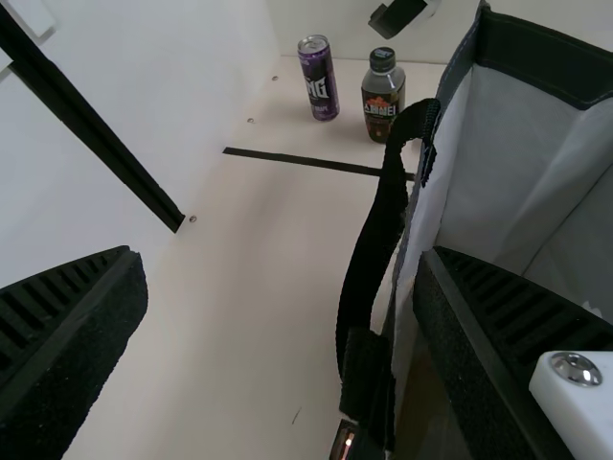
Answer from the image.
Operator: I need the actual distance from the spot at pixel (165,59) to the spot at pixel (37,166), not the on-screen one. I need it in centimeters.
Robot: Around 25.3 centimeters, point to point.
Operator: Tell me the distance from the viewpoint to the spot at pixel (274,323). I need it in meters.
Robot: Estimated at 0.553 meters.
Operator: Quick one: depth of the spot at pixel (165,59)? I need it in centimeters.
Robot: The camera is 57.6 centimeters from the spot at pixel (165,59).
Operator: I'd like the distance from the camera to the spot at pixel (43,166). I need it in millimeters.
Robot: I'd say 442 millimeters.
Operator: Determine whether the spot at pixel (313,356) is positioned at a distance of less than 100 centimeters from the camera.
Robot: Yes.
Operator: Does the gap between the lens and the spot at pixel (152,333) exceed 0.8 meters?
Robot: No.
